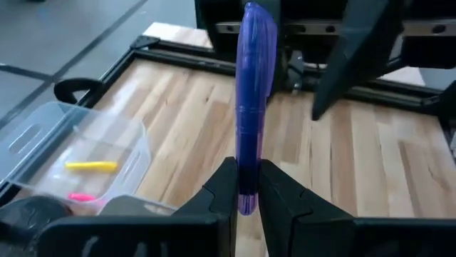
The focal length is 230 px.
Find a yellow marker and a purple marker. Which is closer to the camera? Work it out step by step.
Yellow marker: at (94, 166), depth ≈ 39.7 cm
Purple marker: at (257, 40), depth ≈ 7.8 cm
Compare the depths: 7.8 < 39.7
Closer: purple marker
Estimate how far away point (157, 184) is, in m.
0.389
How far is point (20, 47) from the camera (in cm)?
215.9
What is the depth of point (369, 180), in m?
0.402
